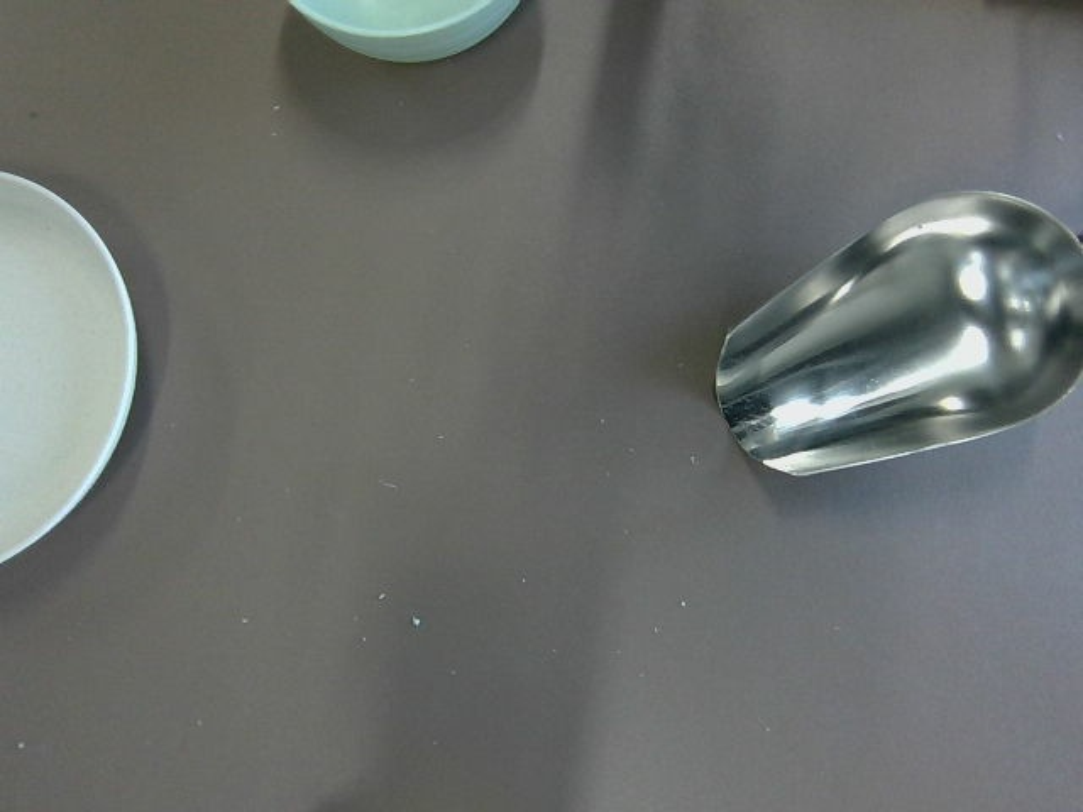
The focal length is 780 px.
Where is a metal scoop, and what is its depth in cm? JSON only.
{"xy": [897, 339], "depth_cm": 32.6}
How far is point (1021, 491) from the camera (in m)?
0.334
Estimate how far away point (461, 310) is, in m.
0.369
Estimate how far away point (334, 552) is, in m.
0.357
